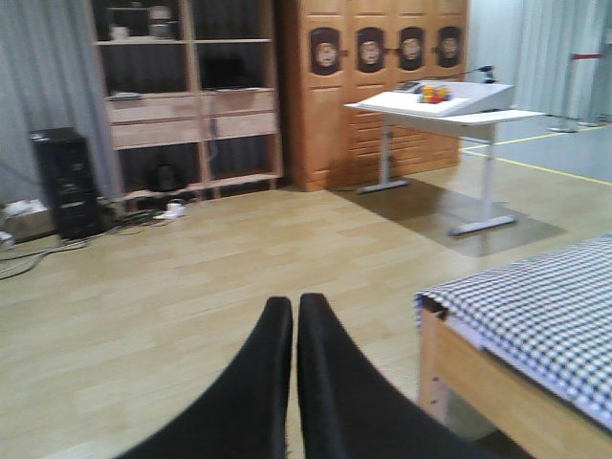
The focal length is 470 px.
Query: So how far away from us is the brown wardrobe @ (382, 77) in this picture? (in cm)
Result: 377.4 cm
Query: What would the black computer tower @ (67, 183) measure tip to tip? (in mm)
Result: 726 mm
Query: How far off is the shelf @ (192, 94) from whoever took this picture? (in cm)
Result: 331.2 cm
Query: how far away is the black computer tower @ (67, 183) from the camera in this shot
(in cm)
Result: 280.1 cm
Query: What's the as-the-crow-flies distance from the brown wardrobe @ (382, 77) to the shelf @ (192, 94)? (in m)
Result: 1.503 m
